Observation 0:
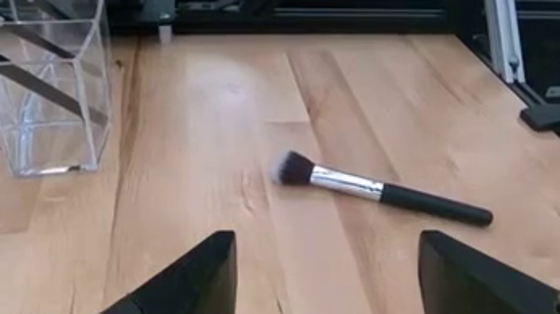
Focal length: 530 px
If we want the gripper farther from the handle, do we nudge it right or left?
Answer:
Left
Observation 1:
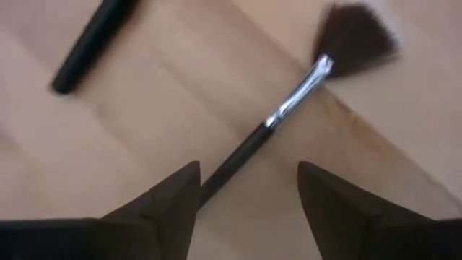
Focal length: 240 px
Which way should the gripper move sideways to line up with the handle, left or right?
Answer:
Left
